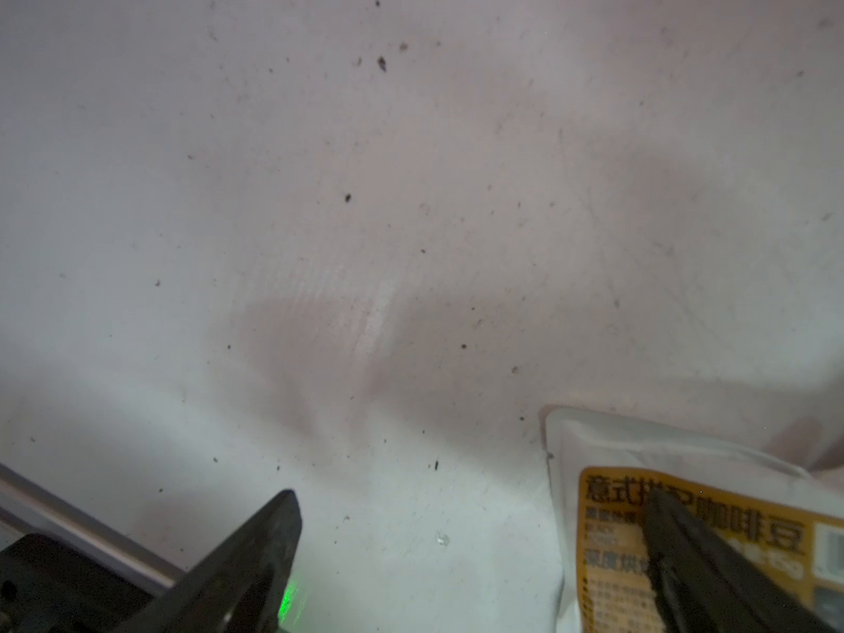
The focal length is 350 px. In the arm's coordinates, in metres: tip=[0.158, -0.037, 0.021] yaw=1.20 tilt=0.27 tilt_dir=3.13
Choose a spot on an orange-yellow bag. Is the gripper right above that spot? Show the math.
Orange-yellow bag: at (755, 521)
Going straight down, the gripper lands at: (473, 472)
Gap right in the image ≈ 0.073 m
Gap up in the image ≈ 0.002 m
Image right, in the arm's axes = (cos(yaw), sin(yaw)) = (cos(1.20), sin(1.20)) = (0.362, 0.932)
Image up, in the arm's axes = (-sin(yaw), cos(yaw)) = (-0.932, 0.362)
Move = gap right × image right + gap up × image up = 0.073 × (0.362, 0.932) + 0.002 × (-0.932, 0.362) = (0.025, 0.069) m
New position = tip + move = (0.158, -0.037) + (0.025, 0.069) = (0.183, 0.032) m
Distance to move = √(0.025² + 0.069²) = 0.073 m
Lined up (within 0.02 m)? 0.073 ≥ 0.02, so no
